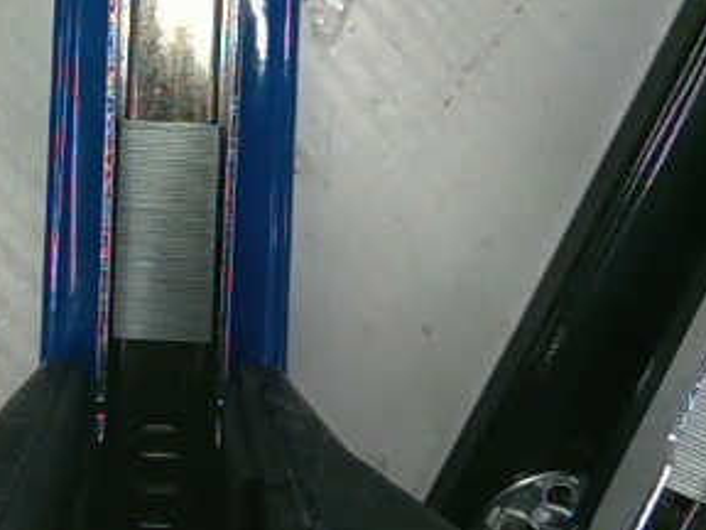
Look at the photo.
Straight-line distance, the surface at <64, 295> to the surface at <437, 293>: 0.056 m.
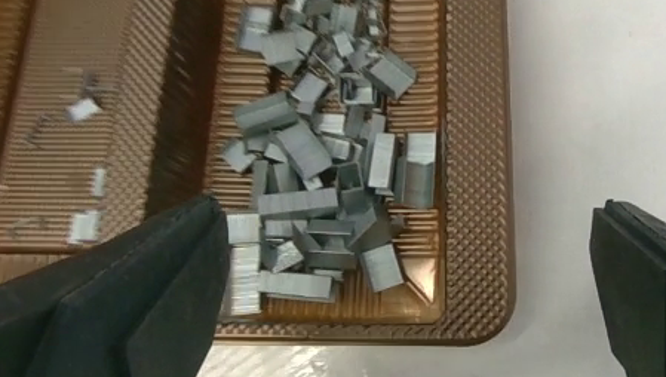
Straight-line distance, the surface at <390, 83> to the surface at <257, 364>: 0.113 m.
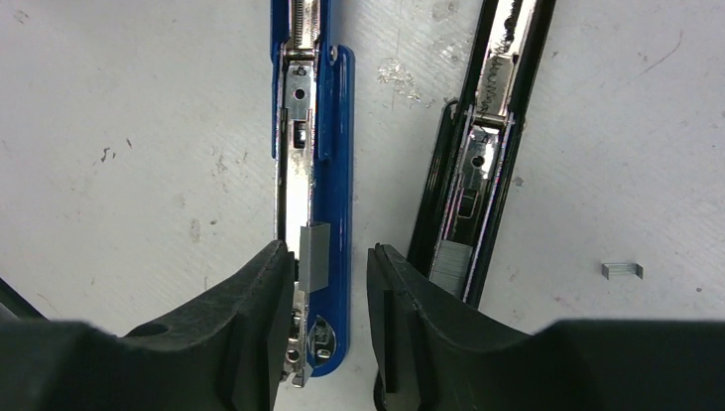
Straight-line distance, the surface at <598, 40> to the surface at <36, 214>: 0.288 m.
